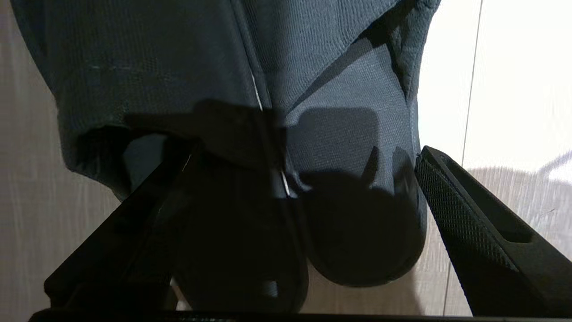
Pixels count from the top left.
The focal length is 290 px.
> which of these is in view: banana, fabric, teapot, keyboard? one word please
fabric
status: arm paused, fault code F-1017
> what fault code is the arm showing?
it's F-1017
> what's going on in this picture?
a gripper with black fingers is over some dark grey fabric lying on a light wood-look surface, with shadows falling across it.
> i need the depth for the spot located at (313, 112)
Round it. Don't use digits.
seventeen centimetres
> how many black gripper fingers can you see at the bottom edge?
two of them
> What's the as-the-crow-flies distance from the spot at pixel (45, 176) to the spot located at (313, 112)? Round it. Don't use digits.
sixteen centimetres
